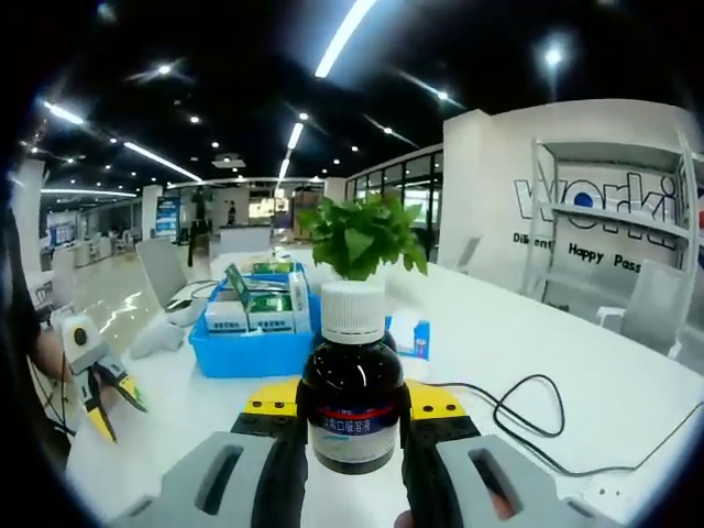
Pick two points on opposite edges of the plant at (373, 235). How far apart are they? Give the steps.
Actual size ≈ 27.1 cm
Edge pixels: (312, 241), (413, 232)
Size in pixels = √((413 − 312)² + (241 − 232)²) = 101 px
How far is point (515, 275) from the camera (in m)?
2.187
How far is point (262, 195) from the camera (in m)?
5.753
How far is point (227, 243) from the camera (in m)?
3.997
